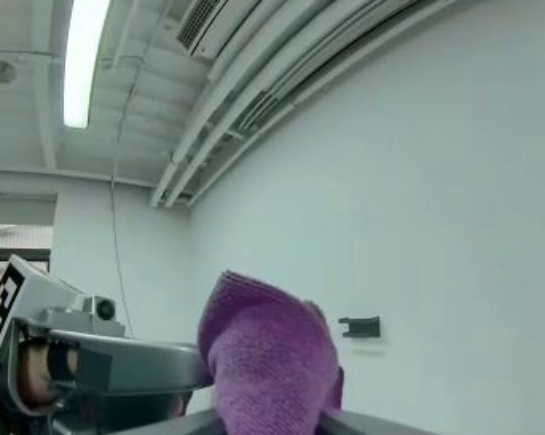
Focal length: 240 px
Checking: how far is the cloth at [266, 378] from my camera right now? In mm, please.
Roughly 71 mm

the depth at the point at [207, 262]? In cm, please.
Roughly 232.1 cm

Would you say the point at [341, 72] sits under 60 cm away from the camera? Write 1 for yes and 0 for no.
0

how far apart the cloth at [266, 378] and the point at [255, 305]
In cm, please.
Roughly 2.9 cm

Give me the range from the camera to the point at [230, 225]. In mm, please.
Roughly 2087 mm

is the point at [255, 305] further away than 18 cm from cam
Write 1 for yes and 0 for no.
0

